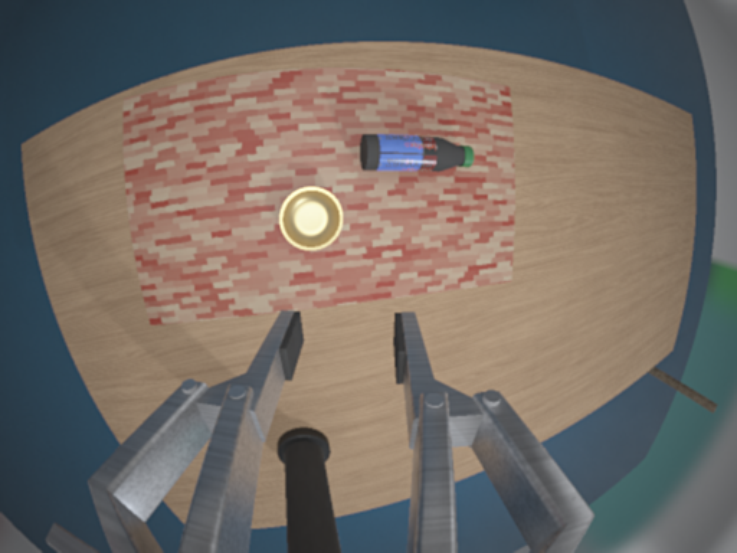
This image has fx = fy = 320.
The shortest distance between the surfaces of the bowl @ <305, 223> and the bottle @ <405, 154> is 4.7 cm.
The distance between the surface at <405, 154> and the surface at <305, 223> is 14.7 cm.
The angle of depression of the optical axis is 70°.
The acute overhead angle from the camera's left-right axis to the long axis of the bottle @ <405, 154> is 1°.
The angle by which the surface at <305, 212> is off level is 1°.
